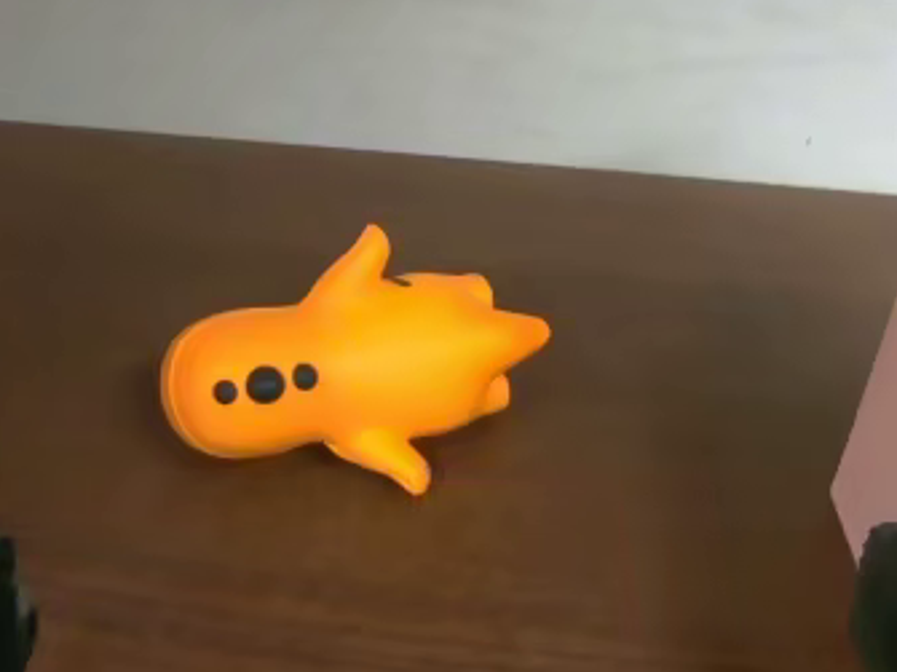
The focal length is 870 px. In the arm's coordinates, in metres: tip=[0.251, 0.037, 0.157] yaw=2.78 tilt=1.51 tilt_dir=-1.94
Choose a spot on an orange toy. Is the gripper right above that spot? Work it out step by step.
Orange toy: at (360, 370)
Going straight down, the gripper lands: below the picture
Error right in the picture ≈ -0.028 m
Error up in the picture ≈ 0.196 m
Picture right, in the arm's axes = (cos(yaw), sin(yaw)) = (cos(2.78), sin(2.78)) = (-0.935, 0.354)
Picture up, in the arm's axes = (-sin(yaw), cos(yaw)) = (-0.354, -0.935)
Move = error right * picture right + error up * picture up = -0.028 * (-0.935, 0.354) + 0.196 * (-0.354, -0.935) = (-0.043, -0.193) m
Target = tip + move = (0.251, 0.037) + (-0.043, -0.193) = (0.208, -0.156) m
Distance to move = sqrt((-0.043)^2 + (-0.193)^2) = 0.198 m
Lined up (within 0.02 m)? 0.198 >= 0.02, so no
